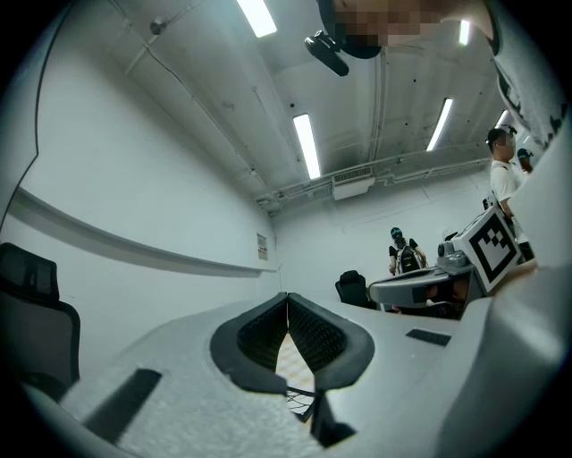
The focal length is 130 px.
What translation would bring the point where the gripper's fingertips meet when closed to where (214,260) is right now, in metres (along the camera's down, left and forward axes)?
(0.357, 0.872, 1.376)

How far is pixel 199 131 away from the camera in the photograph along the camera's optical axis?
143.8 centimetres

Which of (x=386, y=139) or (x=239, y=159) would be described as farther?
(x=386, y=139)

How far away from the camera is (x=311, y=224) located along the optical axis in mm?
3324

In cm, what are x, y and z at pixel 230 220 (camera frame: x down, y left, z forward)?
(-9.6, 86.0, 199.2)

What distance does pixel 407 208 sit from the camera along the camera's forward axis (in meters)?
2.669

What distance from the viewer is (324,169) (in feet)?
9.634

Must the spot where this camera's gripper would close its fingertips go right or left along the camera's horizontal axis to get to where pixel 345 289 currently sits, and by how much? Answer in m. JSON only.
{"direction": "right", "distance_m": 0.990}

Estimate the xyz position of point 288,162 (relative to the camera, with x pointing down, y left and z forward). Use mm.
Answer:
(-1267, -46, 2501)

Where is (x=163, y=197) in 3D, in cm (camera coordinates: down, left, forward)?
(-28.4, 118.2, 101.9)

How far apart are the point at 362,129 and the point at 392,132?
0.922 meters

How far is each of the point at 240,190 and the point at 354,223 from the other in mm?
2636

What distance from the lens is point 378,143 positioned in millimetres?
2246

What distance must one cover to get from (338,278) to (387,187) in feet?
8.690

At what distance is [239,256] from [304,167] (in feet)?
6.410

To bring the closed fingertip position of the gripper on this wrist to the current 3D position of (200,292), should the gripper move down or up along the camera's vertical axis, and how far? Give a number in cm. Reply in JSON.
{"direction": "down", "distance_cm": 70.8}

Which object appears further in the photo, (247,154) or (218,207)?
(247,154)

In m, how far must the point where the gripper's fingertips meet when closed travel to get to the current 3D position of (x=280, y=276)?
3.261

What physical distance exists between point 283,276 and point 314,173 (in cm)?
238.2

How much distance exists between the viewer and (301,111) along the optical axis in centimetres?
171.0

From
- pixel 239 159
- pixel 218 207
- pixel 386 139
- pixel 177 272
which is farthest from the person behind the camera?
pixel 386 139

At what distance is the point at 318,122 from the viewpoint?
6.249ft

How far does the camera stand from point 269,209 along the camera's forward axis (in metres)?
3.508

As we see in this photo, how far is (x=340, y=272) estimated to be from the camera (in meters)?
2.783

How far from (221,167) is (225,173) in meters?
0.134

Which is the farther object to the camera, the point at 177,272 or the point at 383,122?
the point at 383,122

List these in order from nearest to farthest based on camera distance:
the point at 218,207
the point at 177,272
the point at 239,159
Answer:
1. the point at 177,272
2. the point at 218,207
3. the point at 239,159
